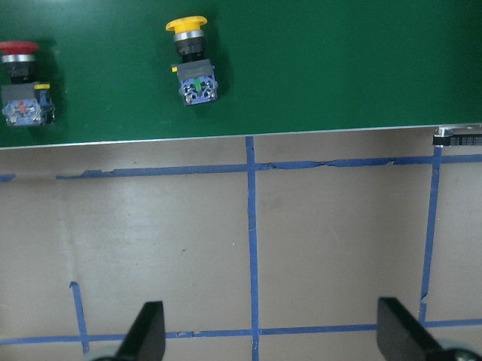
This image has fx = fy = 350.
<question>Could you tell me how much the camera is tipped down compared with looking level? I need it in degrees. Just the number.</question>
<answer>77</answer>
